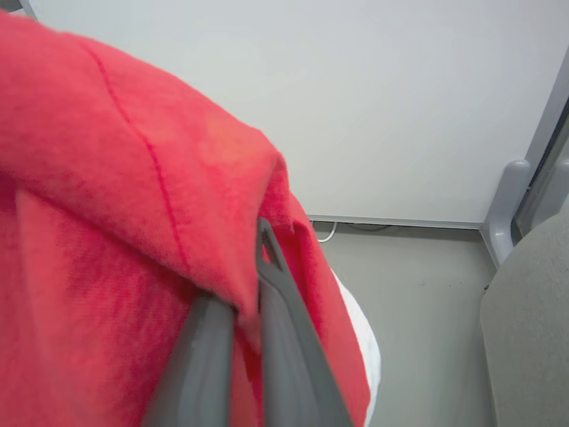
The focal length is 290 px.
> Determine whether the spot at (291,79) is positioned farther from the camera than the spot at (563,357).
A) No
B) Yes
B
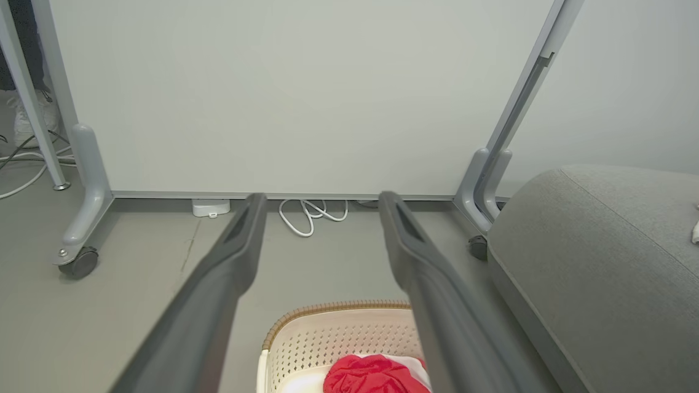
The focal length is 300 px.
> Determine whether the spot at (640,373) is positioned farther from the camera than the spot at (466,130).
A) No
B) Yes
A
